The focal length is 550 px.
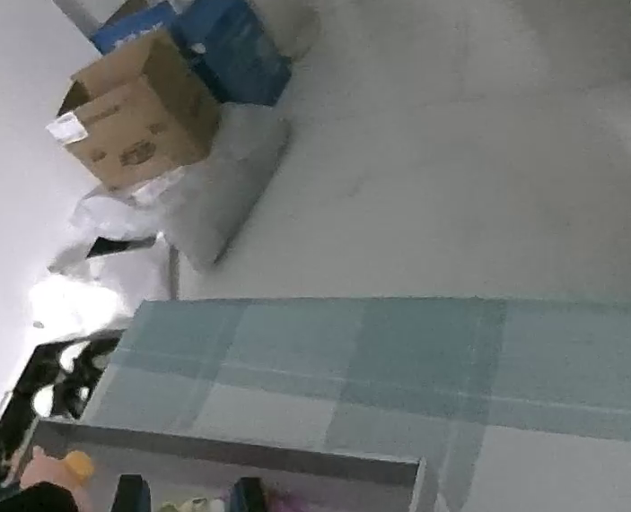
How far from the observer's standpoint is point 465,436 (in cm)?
20.6

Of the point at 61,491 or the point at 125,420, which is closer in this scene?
the point at 61,491

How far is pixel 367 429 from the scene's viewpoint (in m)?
0.226

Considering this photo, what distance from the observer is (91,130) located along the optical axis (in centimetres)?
96.6

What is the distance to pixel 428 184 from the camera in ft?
3.045

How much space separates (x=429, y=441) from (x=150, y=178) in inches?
37.43

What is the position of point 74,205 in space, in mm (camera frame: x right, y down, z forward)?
(-497, -117, 1086)

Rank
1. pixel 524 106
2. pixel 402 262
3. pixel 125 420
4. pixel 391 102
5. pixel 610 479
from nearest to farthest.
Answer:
pixel 610 479 < pixel 125 420 < pixel 402 262 < pixel 524 106 < pixel 391 102

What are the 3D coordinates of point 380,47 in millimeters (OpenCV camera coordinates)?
(176, -511, 1296)

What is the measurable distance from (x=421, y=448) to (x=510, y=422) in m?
0.038

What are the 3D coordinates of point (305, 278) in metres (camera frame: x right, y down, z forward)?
(-0.016, 0.036, 0.898)

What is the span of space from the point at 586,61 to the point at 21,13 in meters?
1.136

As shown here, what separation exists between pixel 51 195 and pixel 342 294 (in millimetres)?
630

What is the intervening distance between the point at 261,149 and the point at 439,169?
356mm

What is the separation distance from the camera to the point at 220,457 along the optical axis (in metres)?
0.192

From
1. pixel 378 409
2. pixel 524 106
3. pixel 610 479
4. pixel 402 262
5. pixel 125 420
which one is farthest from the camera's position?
pixel 524 106

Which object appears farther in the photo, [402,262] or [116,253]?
[116,253]

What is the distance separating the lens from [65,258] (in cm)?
104.9

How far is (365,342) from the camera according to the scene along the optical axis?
25.6 cm

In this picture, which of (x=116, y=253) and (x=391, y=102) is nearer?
(x=116, y=253)

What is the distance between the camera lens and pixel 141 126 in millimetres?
970

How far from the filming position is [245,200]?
3.453 ft

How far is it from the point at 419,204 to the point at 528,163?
7.89 inches
